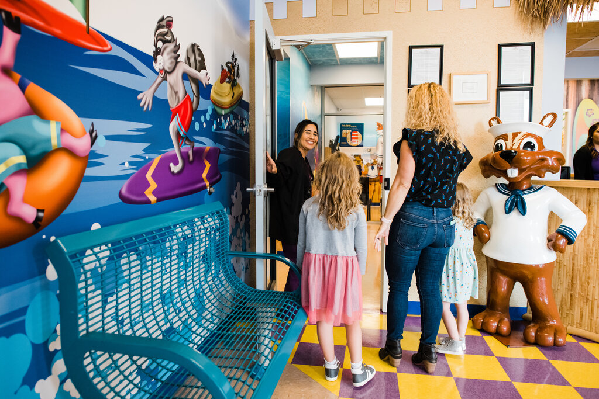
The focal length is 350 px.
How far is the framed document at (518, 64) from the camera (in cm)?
260.2
